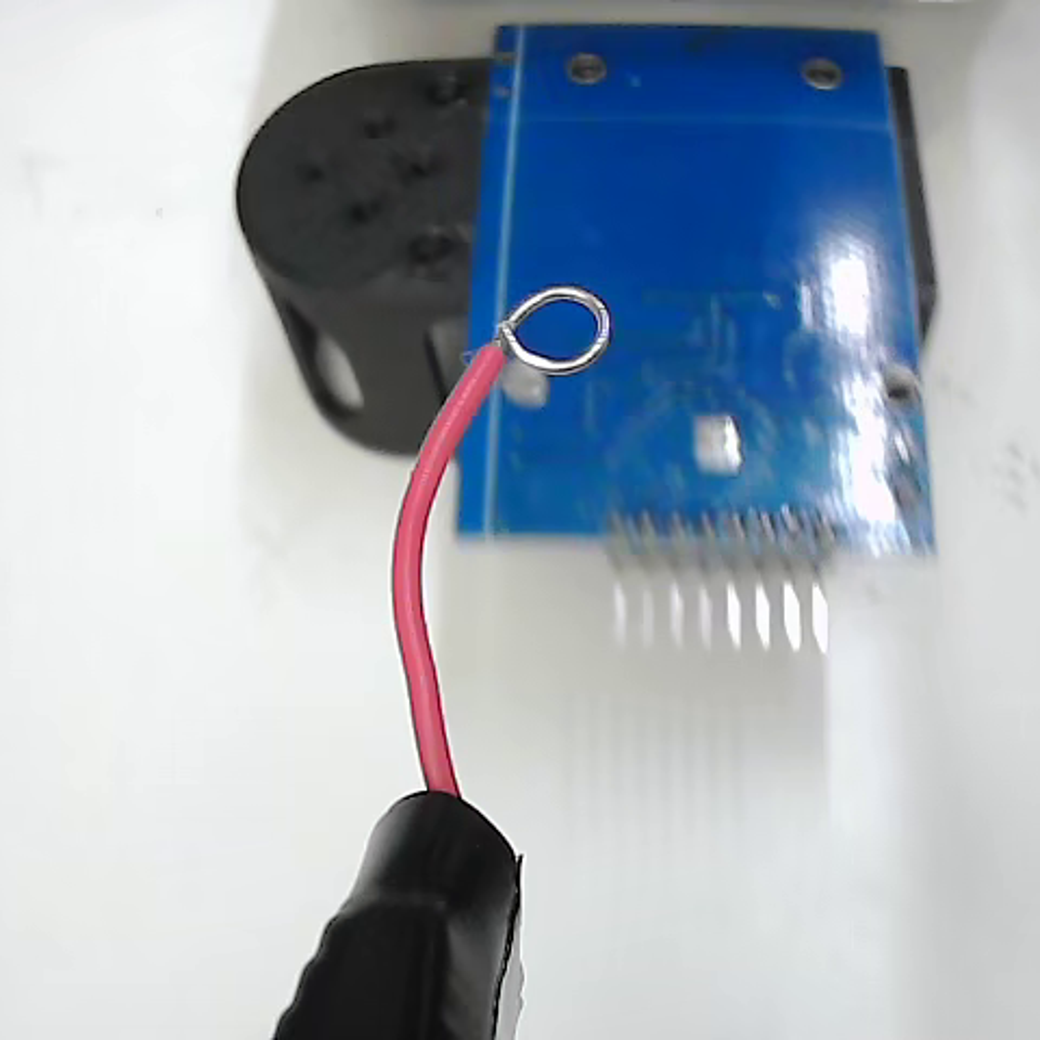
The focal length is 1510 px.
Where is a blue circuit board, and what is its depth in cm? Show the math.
Pixel: (674, 172)
Edges: (475, 283), (914, 296)
Apparent size = sqrt((914 - 475)^2 + (296 - 283)^2) = 439 px
True size ≈ 8.7 cm
Depth = focal length * true size / apparent size = 1510 * 8.7 / 439 = 29.9 cm
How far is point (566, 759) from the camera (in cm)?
33.3
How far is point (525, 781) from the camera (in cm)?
33.1
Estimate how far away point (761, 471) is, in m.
0.274
